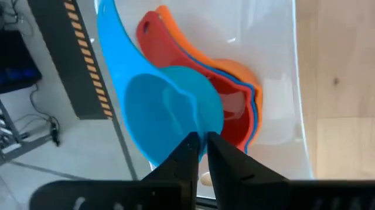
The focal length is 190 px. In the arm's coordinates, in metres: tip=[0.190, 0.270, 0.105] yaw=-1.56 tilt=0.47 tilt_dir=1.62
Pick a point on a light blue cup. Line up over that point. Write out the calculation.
Light blue cup: pixel (164, 105)
Spot straight below the gripper: (227, 113)
Gap right in the image ≈ -0.037 m
Gap up in the image ≈ 0.011 m
Image right, in the arm's axes = (cos(yaw), sin(yaw)) = (cos(-1.56), sin(-1.56)) = (0.011, -1.000)
Image up, in the arm's axes = (-sin(yaw), cos(yaw)) = (1.000, 0.011)
Move = gap right × image right + gap up × image up = -0.037 × (0.011, -1.000) + 0.011 × (1.000, 0.011) = (0.011, 0.037) m
Target = tip + move = (0.190, 0.270) + (0.011, 0.037) = (0.201, 0.307) m
Length of the move = √(0.011² + 0.037²) = 0.039 m
Lined up before the move (within 0.02 m)? 0.039 ≥ 0.02, so no
